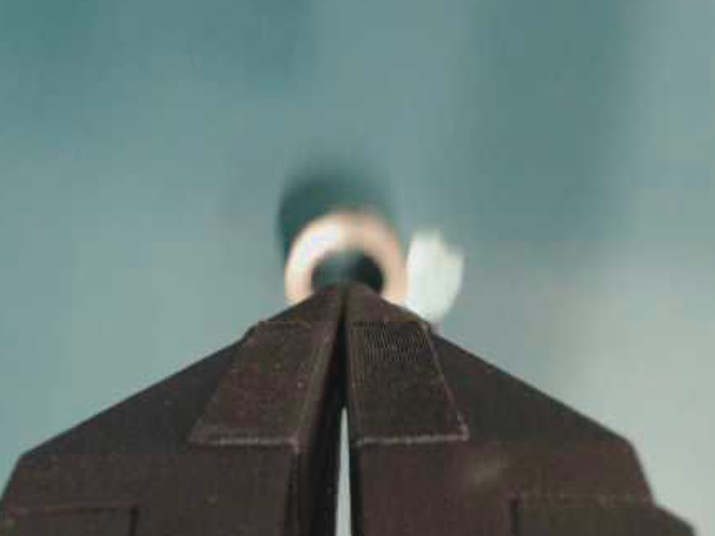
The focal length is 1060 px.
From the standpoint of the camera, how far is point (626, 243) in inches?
7.72

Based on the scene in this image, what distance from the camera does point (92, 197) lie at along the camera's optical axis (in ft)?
0.631

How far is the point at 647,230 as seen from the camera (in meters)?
0.196

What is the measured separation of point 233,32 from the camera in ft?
0.604

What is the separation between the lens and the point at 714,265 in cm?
19.8

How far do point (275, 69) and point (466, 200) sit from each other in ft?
0.137

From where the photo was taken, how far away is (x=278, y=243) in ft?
0.642

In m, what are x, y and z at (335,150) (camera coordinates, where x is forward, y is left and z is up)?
(0.191, 0.004, 0.021)

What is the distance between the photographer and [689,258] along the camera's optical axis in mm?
197

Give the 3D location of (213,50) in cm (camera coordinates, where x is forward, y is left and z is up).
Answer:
(18.5, 2.5, 3.8)

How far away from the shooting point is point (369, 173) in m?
0.192

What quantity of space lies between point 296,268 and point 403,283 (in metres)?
0.020

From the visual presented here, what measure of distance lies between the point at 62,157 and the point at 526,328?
0.298 ft

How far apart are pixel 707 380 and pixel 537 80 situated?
0.220 feet

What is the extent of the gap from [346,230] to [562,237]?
1.58 inches

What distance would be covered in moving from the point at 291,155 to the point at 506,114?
3.9cm

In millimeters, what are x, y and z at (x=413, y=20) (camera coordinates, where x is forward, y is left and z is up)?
(185, -10, 43)

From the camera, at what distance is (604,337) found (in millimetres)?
200
